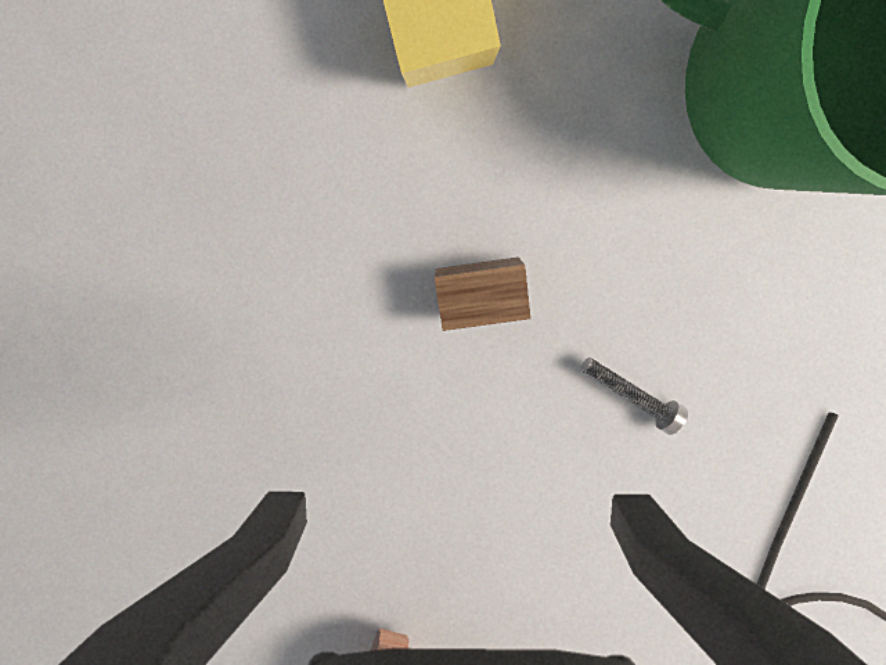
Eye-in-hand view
Could you tell me how far to the left or right the bolt at (640, 398) is from the fingers? Reply in plain English. Answer: In the left-right direction, the bolt at (640, 398) is displaced from the claw by 8.5 centimetres right.
Euclidean distance, fingertips → the spot at (450, 50)? Reply in plain English. Answer: The spot at (450, 50) is located 15.3 centimetres from the end effector's fingertips.
The block at (442, 36) sideways from the fingers: how far? Reply in plain English. Answer: The off-center distance of the block at (442, 36) from the gripper centerline is 0.5 centimetres left.
What side-to-side motion aligns the claw with the block at (482, 294)? Reply in plain English. Answer: Compared with the fingertips, the block at (482, 294) sits off to the side by 1.2 centimetres right.
For alignment with the mug at (777, 97), how should the TCP move across and up or down in its own frame? Reply in plain English. Answer: To face the mug at (777, 97) head-on, the hand should translate 9.7 centimetres right and 10.3 centimetres up.
